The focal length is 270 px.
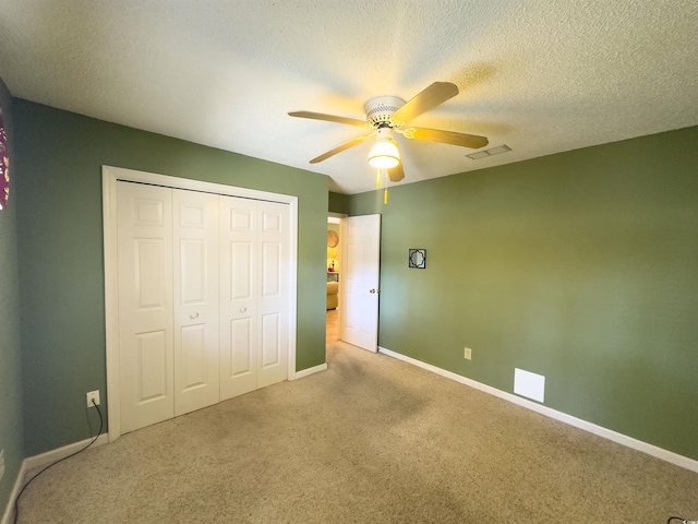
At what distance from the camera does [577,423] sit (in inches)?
94.0

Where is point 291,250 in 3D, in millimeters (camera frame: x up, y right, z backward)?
(130, -652, -3068)

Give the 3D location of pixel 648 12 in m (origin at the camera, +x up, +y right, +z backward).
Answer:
(0.96, 1.16, -1.04)

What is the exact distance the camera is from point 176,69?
1431 millimetres

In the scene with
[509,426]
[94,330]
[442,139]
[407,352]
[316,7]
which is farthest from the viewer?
[407,352]

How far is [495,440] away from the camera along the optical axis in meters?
2.17

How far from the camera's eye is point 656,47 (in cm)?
121

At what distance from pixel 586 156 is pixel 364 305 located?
10.0 feet

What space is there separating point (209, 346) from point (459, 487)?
2286mm

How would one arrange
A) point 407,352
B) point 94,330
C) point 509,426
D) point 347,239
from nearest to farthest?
point 94,330 → point 509,426 → point 407,352 → point 347,239

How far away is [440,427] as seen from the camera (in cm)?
232

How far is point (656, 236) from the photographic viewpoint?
6.77ft

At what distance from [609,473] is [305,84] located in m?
3.24

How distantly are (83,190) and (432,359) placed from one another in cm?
379

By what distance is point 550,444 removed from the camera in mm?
2145

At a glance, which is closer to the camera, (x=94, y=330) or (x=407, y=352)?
(x=94, y=330)

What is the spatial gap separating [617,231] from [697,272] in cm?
51

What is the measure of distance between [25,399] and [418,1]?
10.3ft

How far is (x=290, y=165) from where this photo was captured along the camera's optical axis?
2988 mm

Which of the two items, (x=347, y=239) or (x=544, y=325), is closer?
(x=544, y=325)

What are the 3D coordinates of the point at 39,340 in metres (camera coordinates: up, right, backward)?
(-0.53, -2.08, -1.82)

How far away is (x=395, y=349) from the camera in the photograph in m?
3.92

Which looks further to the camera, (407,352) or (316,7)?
(407,352)
